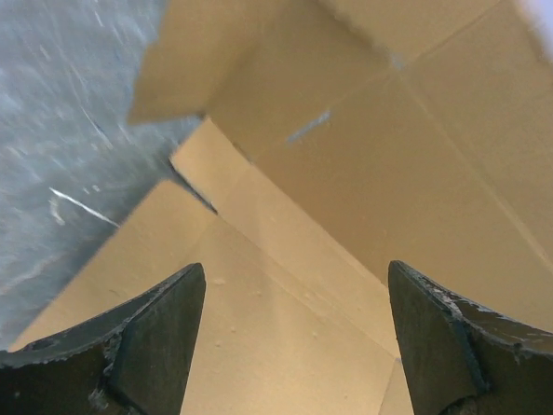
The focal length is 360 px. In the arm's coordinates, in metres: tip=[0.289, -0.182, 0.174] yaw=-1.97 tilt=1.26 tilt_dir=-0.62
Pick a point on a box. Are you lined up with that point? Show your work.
Box: at (375, 132)
Where the gripper would land, going straight down: (175, 304)
Error right in the image ≈ 0.108 m
Error up in the image ≈ 0.125 m
Image right, in the arm's axes = (cos(yaw), sin(yaw)) = (cos(-1.97), sin(-1.97)) = (-0.389, -0.921)
Image up, in the arm's axes = (-sin(yaw), cos(yaw)) = (0.921, -0.389)
Move = error right × image right + error up × image up = 0.108 × (-0.389, -0.921) + 0.125 × (0.921, -0.389) = (0.073, -0.148) m
New position = tip + move = (0.289, -0.182) + (0.073, -0.148) = (0.362, -0.330) m
Distance to move = √(0.073² + (-0.148)²) = 0.165 m
Lined up (within 0.02 m)? 0.165 ≥ 0.02, so no
